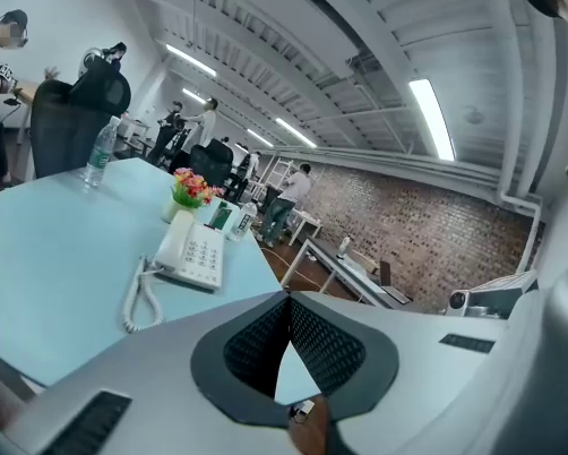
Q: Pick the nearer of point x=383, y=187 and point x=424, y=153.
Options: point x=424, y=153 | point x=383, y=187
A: point x=424, y=153
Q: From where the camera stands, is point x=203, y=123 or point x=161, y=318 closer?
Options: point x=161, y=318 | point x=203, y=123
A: point x=161, y=318
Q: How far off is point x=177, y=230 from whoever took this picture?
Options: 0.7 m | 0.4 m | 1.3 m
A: 0.4 m
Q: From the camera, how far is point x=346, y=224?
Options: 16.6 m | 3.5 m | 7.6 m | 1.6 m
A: 3.5 m
